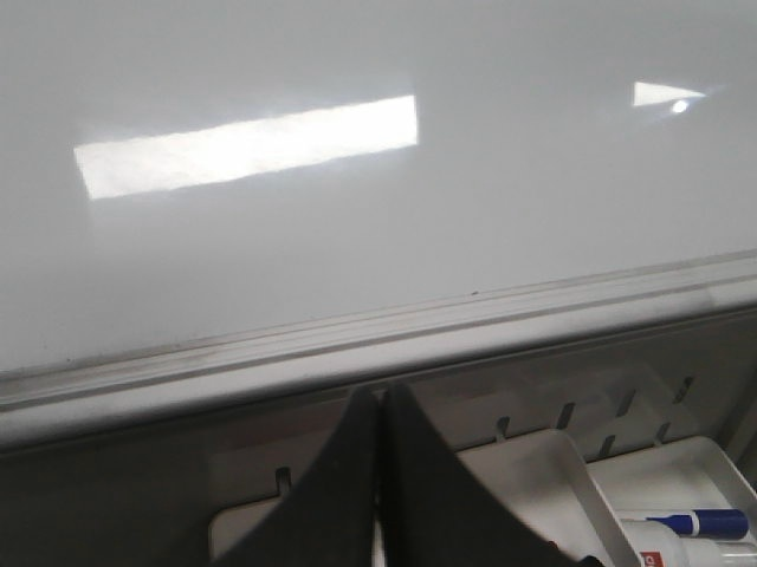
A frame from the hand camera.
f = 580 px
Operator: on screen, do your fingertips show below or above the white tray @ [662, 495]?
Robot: above
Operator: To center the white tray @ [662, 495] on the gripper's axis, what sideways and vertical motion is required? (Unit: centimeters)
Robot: right by 18.3 cm, down by 19.8 cm
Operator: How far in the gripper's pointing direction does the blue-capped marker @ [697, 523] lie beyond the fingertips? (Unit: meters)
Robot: about 0.176 m
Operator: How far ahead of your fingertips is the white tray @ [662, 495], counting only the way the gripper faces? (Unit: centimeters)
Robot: about 20.2 cm
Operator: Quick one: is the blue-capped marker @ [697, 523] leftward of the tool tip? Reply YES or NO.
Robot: NO
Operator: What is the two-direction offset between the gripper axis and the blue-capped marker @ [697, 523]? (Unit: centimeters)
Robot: right by 19.2 cm, down by 19.7 cm
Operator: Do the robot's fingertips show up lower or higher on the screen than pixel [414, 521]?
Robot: higher
